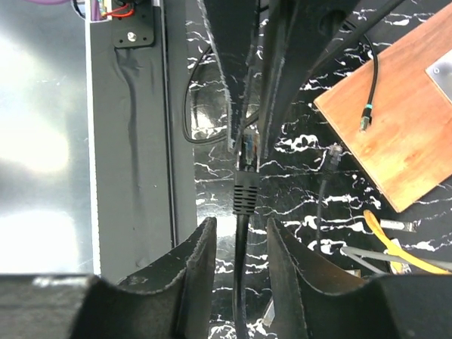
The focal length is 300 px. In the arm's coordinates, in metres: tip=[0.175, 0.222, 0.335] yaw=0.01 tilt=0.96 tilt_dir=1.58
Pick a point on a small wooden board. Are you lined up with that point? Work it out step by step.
Small wooden board: at (417, 141)
Where the gripper would land if it went straight down: (241, 223)
Error right in the picture ~ 0.273 m
Error up in the picture ~ 0.115 m
Picture right, in the arm's axes = (cos(yaw), sin(yaw)) = (cos(0.01), sin(0.01)) = (1.000, 0.010)
Picture up, in the arm's axes = (-sin(yaw), cos(yaw)) = (-0.010, 1.000)
Move = error right * picture right + error up * picture up = 0.273 * (1.000, 0.010) + 0.115 * (-0.010, 1.000) = (0.272, 0.118) m
New position = tip + move = (0.175, 0.222) + (0.272, 0.118) = (0.447, 0.340) m
Distance to move = sqrt(0.272**2 + 0.118**2) = 0.296 m
Lined up (within 0.02 m)? 0.296 >= 0.02, so no
